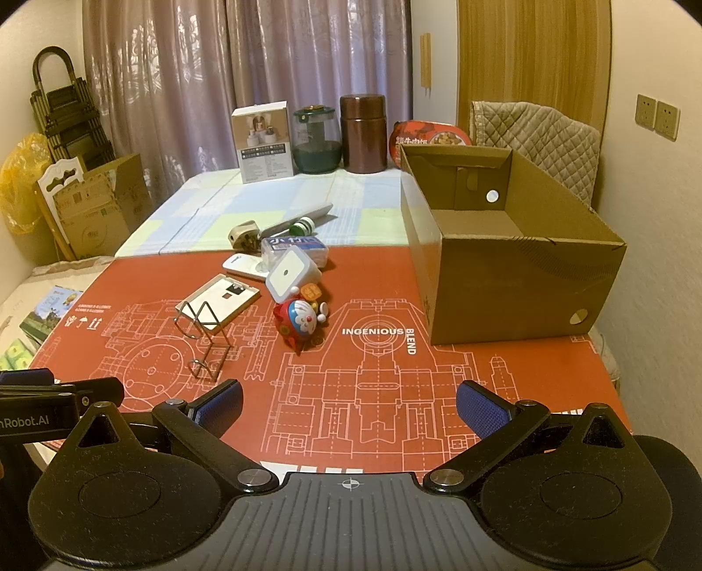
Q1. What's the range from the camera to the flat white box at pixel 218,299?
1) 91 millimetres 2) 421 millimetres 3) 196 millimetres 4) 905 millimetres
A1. 2)

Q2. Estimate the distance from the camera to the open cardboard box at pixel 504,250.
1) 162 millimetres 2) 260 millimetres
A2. 2)

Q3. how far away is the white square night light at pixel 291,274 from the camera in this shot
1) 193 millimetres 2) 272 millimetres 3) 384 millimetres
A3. 3)

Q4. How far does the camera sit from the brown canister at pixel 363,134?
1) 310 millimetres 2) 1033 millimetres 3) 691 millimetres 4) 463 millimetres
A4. 3)

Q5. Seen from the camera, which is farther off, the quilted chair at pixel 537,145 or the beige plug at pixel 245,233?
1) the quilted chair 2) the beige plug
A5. 1)

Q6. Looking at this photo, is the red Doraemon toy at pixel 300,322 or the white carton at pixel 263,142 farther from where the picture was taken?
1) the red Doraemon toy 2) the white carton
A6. 2)

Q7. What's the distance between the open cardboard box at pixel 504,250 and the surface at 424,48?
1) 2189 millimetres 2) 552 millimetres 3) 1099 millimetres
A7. 3)

